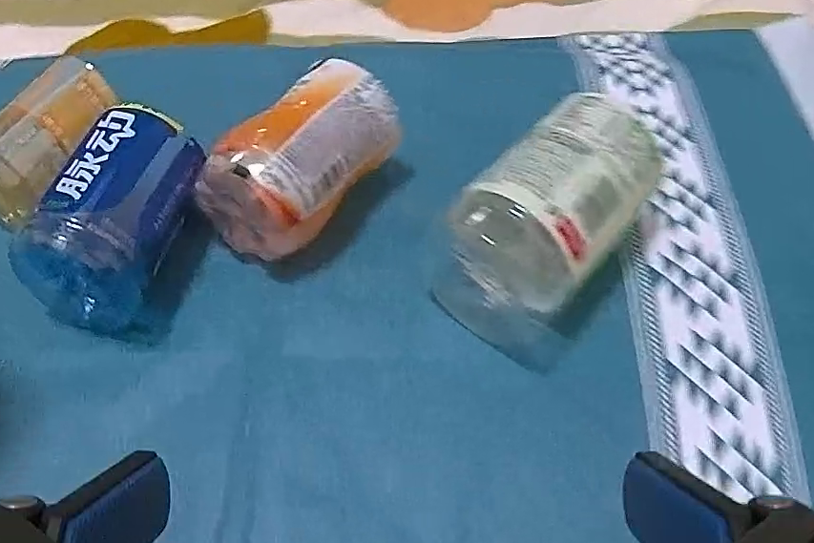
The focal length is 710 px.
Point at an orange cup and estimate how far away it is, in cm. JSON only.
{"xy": [300, 161], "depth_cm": 29.2}
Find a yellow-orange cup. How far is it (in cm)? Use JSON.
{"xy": [37, 137], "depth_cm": 31.3}
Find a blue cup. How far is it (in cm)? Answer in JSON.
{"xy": [109, 223], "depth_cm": 27.6}
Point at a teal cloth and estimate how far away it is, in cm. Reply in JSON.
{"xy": [343, 409], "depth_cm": 29.0}
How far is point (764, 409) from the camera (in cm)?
28.2
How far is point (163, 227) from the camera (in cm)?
29.9
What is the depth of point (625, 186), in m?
0.287
